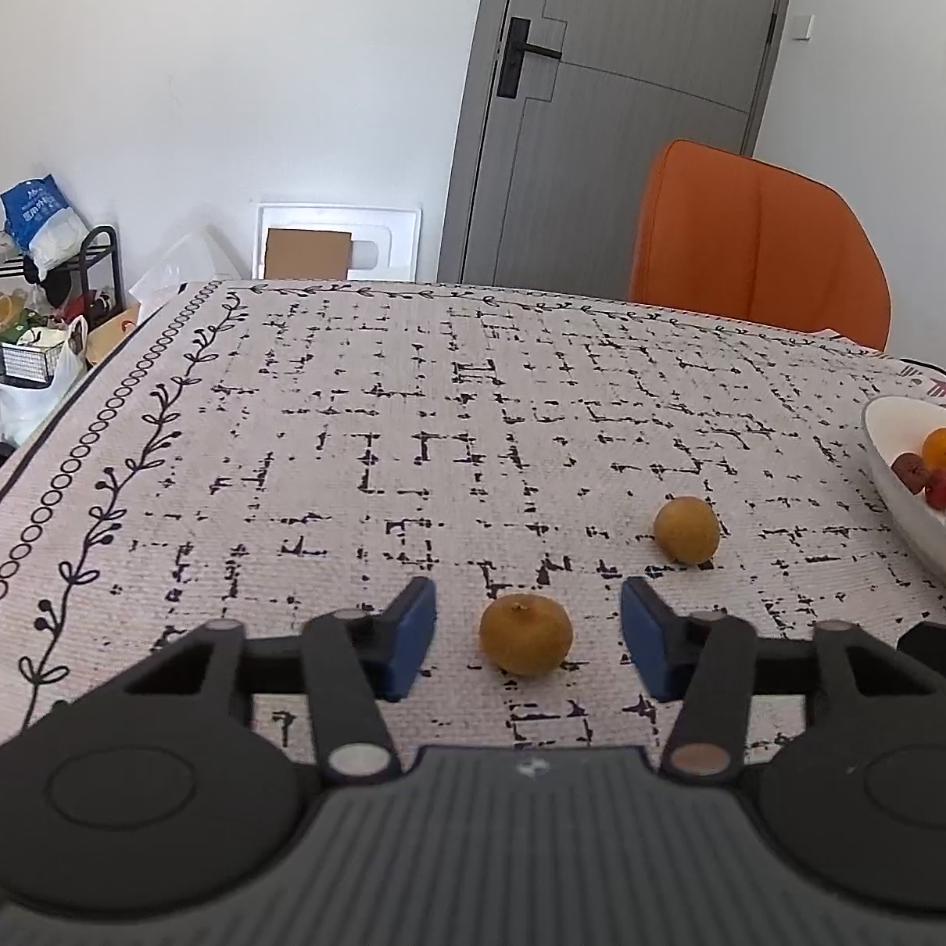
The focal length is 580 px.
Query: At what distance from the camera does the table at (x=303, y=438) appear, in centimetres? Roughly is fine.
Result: around 25 cm
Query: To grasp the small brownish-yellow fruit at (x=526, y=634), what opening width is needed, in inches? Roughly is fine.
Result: around 1 in
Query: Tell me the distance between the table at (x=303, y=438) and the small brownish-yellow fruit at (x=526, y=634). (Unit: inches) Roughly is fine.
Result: around 6 in
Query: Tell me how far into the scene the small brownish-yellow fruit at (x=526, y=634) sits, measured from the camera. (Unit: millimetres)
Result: around 164 mm
